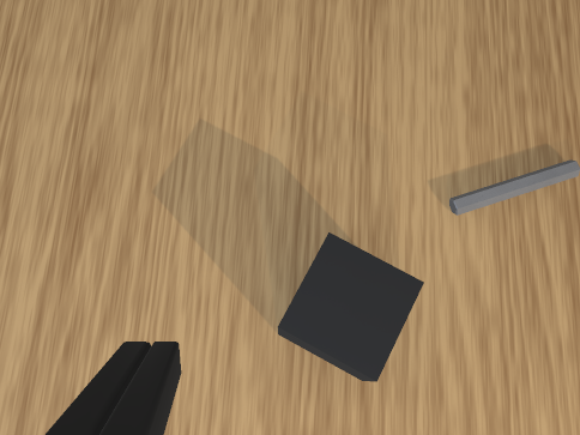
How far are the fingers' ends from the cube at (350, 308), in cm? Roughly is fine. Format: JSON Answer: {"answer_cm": 13}
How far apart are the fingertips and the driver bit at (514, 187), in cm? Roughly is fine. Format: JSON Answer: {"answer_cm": 23}
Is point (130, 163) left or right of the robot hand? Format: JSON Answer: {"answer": "left"}
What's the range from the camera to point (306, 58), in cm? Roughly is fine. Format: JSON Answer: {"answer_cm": 33}
